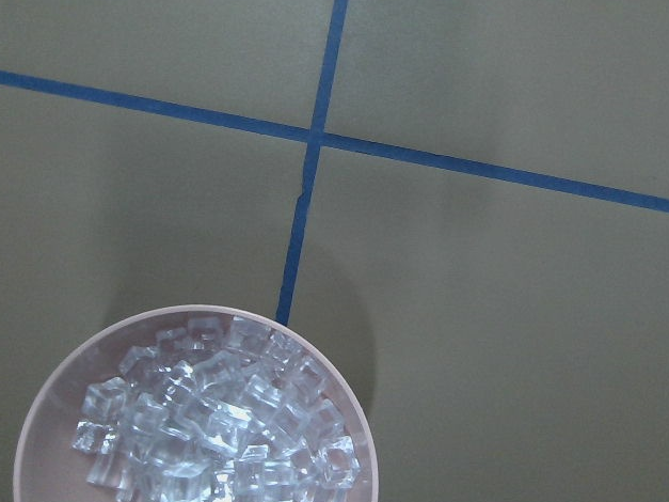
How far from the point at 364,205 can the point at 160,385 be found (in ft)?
0.62

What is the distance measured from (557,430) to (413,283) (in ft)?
0.52

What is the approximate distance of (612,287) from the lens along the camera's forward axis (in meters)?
0.38

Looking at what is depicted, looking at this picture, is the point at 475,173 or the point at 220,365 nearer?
the point at 220,365

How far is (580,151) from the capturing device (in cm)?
37.6

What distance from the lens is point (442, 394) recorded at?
14.73 inches

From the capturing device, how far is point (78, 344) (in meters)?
0.36

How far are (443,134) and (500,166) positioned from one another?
0.05 m

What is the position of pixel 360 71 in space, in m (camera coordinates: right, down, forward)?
(0.019, -0.135, 0.370)

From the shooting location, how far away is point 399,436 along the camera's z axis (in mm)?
373

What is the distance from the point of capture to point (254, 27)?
36.8 centimetres

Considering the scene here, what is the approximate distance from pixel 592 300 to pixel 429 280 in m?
0.13

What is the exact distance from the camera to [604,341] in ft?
1.24

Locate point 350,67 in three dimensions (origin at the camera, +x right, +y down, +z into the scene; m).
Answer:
(0.012, -0.137, 0.370)

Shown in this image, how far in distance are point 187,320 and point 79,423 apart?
9.5 cm

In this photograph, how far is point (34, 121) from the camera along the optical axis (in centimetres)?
36.2

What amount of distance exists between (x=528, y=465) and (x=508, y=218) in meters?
0.19

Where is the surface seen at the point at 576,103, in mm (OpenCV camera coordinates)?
(185, -113, 376)

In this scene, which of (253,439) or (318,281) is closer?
(253,439)

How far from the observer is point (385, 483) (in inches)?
14.68

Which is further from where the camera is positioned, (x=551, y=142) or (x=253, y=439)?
(x=551, y=142)
